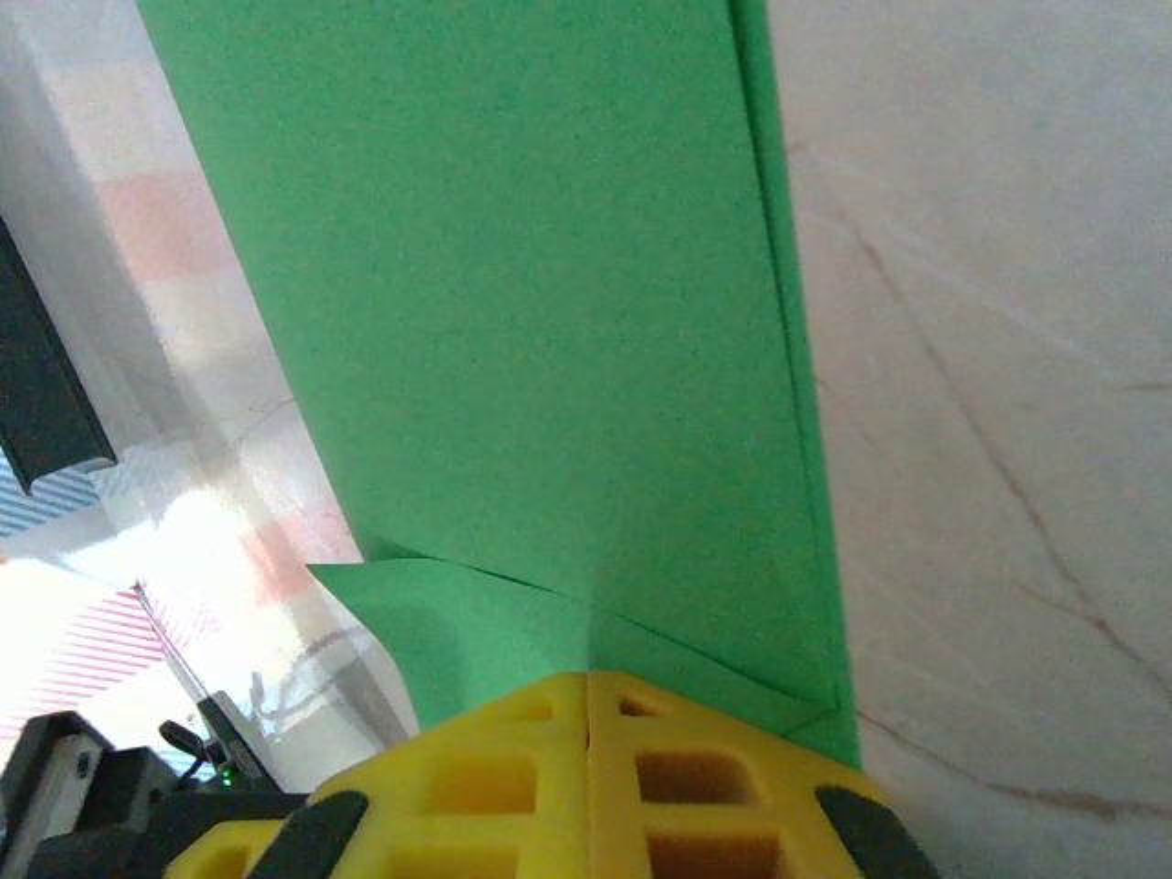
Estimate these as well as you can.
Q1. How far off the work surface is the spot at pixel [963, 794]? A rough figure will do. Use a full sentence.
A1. Measured up from the work surface, the spot at pixel [963, 794] is at 0 mm.

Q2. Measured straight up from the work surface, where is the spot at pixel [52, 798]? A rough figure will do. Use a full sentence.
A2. Relative to the work surface, the height of the spot at pixel [52, 798] is 65 mm.

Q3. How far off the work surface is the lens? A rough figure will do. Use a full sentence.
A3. The camera is 46 mm above the work surface.

